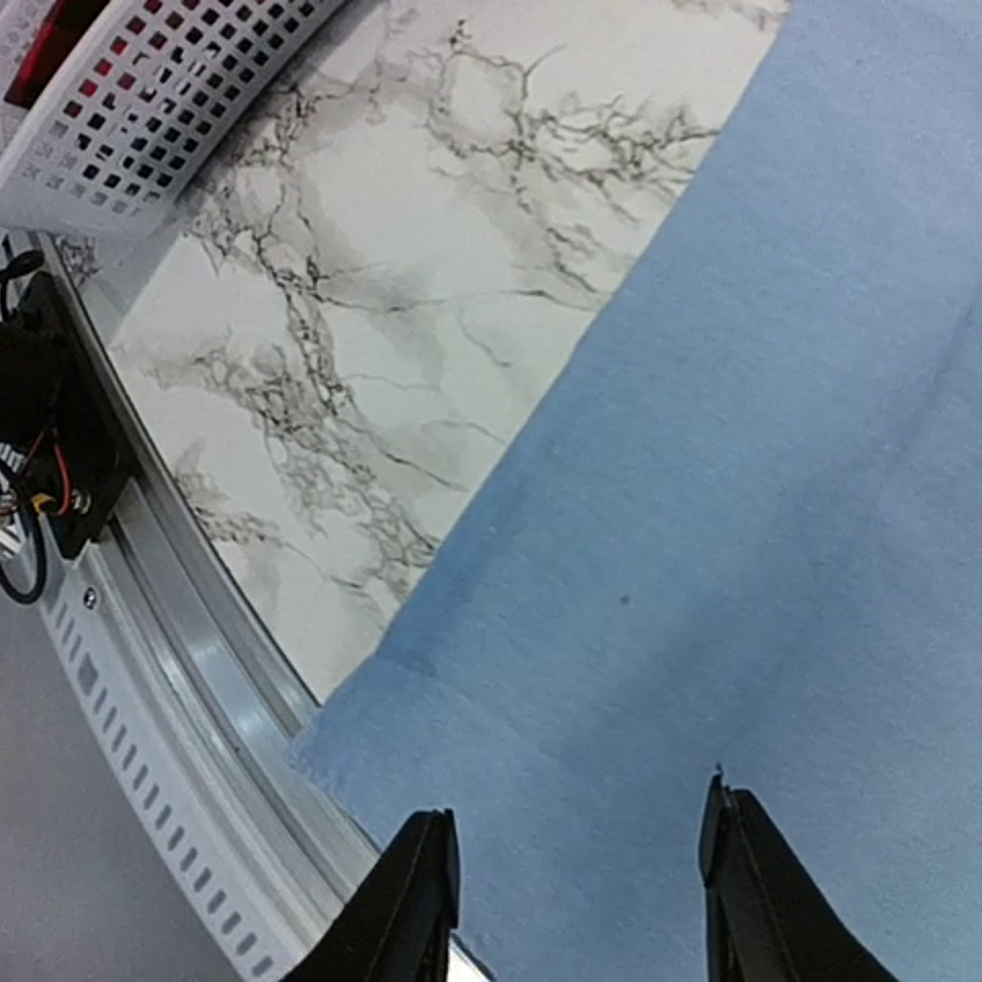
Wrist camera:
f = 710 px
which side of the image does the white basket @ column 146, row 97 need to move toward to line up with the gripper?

right

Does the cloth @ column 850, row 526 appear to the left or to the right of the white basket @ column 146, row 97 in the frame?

right

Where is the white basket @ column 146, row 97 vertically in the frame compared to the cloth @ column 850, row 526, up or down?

up

